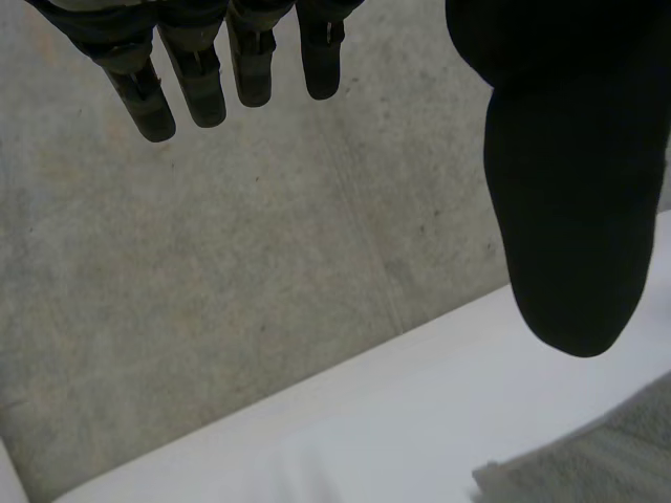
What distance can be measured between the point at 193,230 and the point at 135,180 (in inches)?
4.17

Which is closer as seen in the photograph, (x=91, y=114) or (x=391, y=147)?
(x=91, y=114)

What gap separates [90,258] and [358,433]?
432mm

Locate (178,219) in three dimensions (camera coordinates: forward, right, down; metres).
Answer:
(0.604, -0.232, -0.052)

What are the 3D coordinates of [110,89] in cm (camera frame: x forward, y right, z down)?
(58.5, -32.4, -23.8)

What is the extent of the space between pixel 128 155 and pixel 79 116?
0.08 m

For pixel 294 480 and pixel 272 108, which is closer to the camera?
pixel 294 480

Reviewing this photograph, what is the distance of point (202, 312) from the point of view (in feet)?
2.00

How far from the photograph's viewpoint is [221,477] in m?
0.44

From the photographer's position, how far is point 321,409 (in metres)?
0.53

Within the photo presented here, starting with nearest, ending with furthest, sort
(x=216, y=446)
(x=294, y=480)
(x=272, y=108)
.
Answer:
(x=294, y=480) → (x=216, y=446) → (x=272, y=108)

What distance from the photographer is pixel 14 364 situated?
54.2 cm

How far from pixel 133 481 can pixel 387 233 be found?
498mm

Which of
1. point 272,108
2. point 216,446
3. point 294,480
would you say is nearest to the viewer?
point 294,480

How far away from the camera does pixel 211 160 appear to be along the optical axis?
0.62 metres

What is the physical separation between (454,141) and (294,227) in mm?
330

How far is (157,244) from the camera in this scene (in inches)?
23.41

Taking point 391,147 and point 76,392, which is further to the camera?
point 391,147

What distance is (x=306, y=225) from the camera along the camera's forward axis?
0.66m

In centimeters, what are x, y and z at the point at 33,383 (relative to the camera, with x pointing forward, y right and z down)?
(54.7, -40.7, 17.2)

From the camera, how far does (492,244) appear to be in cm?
74.6

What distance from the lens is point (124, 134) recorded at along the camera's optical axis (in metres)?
0.59

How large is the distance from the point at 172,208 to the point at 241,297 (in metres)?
0.17
